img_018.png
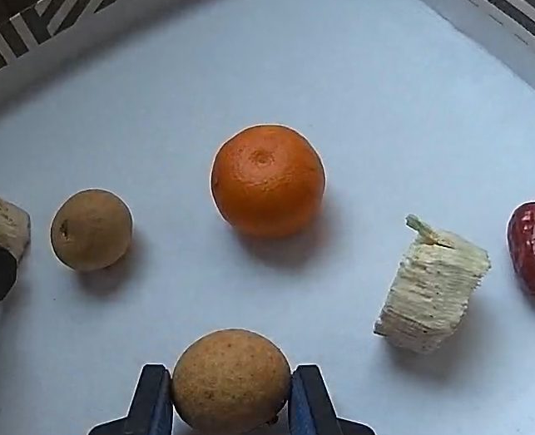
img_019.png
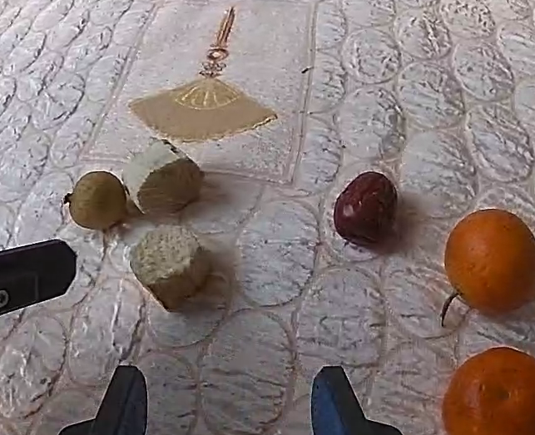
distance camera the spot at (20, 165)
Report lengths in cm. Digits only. 24.3
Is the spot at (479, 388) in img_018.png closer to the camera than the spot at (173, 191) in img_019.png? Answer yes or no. Yes.
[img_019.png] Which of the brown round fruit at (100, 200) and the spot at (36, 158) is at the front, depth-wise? brown round fruit at (100, 200)
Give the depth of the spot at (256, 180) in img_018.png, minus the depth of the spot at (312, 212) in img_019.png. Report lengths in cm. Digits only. -6.3
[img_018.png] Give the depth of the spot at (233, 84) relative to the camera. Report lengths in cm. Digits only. 18.9
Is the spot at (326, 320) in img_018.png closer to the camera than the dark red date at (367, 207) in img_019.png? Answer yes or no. Yes.
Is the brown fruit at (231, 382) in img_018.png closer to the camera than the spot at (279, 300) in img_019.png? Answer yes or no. Yes.
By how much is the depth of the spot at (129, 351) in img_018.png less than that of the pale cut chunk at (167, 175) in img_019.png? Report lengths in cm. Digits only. 5.1
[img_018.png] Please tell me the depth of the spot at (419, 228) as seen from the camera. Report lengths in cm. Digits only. 12.1
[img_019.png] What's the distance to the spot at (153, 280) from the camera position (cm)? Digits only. 17.3
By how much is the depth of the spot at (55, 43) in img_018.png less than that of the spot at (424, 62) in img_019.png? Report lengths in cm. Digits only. 4.0
